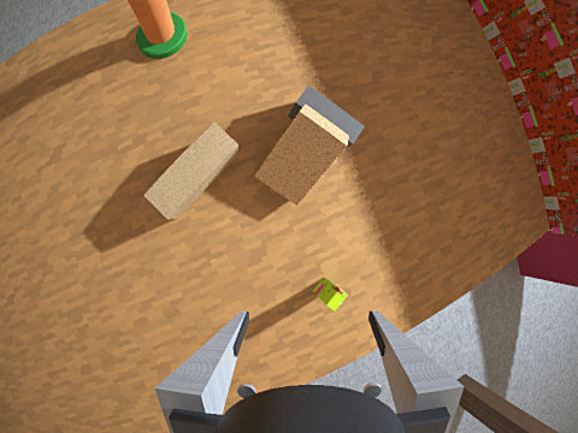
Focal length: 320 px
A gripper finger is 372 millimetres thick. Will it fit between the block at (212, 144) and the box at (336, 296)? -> no
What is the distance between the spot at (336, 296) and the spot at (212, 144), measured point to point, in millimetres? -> roughly 271 millimetres
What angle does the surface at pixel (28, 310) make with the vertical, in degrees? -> roughly 90 deg
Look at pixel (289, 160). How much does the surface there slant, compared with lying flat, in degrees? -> roughly 38 deg
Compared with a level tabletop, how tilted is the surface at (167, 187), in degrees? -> roughly 0 deg
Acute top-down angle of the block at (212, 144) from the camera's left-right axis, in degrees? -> roughly 46 deg
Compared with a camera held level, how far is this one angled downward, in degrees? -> roughly 80 deg
